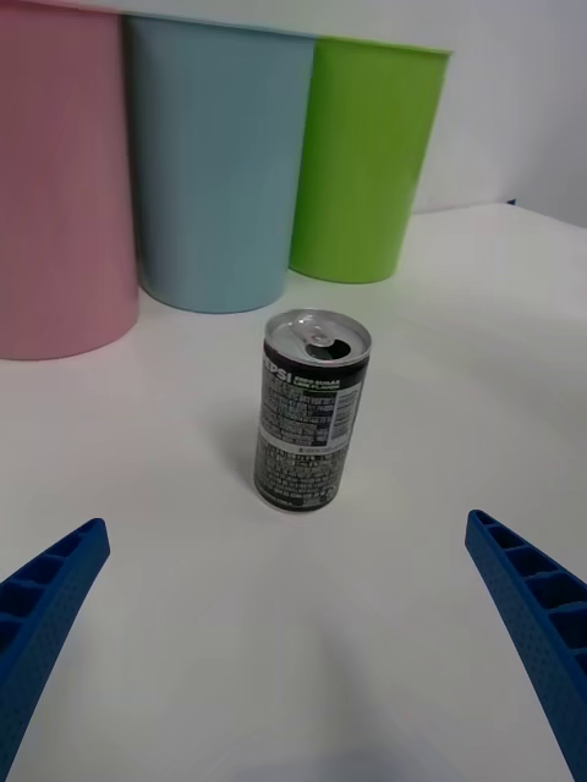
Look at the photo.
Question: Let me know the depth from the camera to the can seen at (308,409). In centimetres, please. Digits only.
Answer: 22.5

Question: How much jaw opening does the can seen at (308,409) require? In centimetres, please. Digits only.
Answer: 4.9

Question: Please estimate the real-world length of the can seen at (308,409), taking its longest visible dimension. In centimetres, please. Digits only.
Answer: 11.1

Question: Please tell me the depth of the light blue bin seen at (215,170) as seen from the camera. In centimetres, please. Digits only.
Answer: 37.7

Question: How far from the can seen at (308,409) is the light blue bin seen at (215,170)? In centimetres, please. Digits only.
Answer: 24.8

